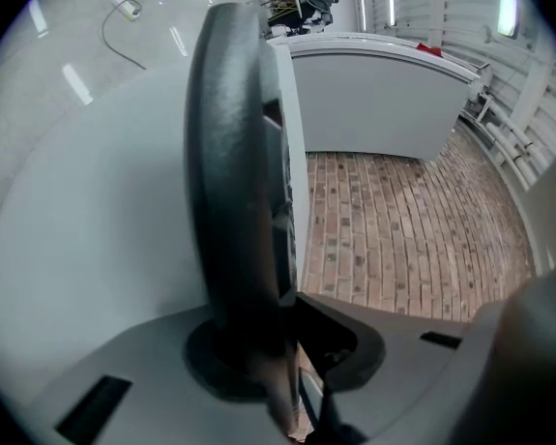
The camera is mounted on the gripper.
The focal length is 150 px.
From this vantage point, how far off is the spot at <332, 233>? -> 25.1 inches.
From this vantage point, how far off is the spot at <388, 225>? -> 23.1 inches.
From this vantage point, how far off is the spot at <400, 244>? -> 21.0 inches.
